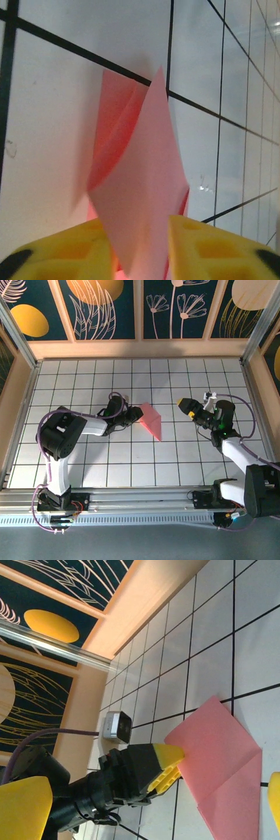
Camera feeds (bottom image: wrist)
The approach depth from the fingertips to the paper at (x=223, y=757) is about 149 mm.
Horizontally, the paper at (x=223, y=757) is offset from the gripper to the right.
